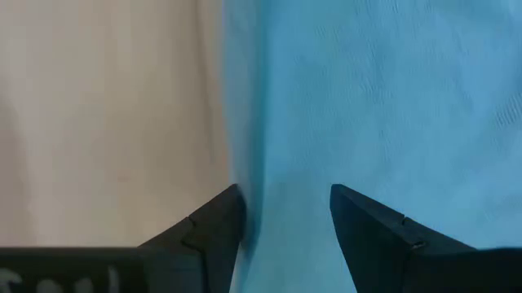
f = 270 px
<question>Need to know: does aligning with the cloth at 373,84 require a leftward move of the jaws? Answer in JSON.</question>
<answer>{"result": false}</answer>
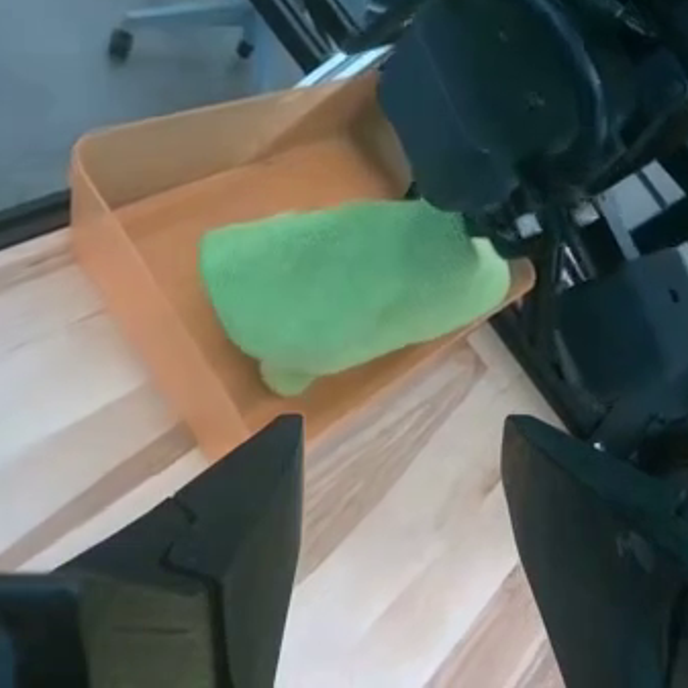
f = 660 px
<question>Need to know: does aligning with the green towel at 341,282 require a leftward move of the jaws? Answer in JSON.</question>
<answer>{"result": true}</answer>
